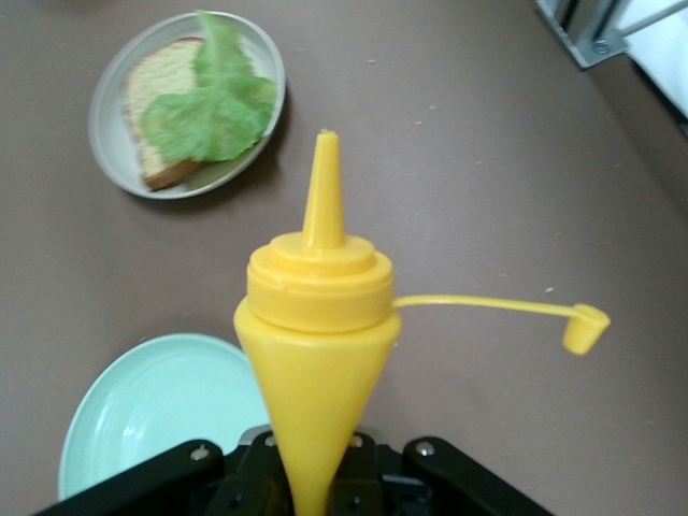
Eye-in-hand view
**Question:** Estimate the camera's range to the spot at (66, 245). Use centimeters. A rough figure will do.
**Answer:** I'd say 41 cm.

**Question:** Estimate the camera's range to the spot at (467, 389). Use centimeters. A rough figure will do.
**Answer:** I'd say 31 cm.

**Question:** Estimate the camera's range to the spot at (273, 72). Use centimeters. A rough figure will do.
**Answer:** I'd say 39 cm.

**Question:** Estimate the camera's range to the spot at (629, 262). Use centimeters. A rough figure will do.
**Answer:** I'd say 31 cm.

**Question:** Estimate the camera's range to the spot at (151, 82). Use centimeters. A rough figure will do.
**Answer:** I'd say 41 cm.

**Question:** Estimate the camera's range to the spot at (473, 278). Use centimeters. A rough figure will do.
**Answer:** I'd say 33 cm.

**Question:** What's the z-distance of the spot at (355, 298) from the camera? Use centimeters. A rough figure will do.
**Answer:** Estimated at 11 cm.

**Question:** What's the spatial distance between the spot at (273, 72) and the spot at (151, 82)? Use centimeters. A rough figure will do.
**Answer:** That's roughly 13 cm.

